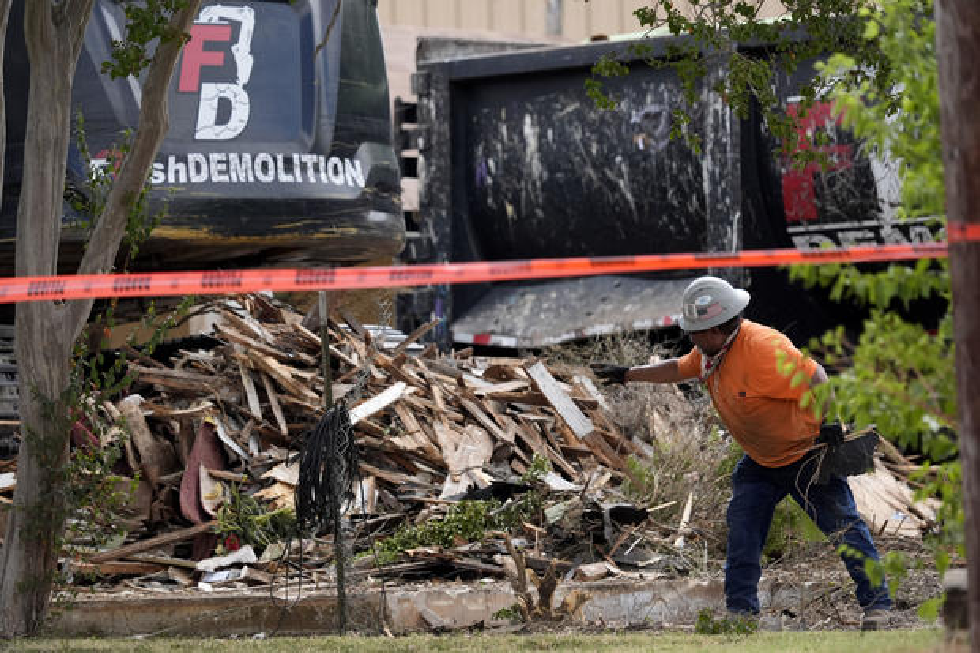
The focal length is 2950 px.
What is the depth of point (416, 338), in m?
20.828
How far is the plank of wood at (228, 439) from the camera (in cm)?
1785.9
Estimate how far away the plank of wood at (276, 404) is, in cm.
1856.2
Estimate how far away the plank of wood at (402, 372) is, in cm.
1978.1
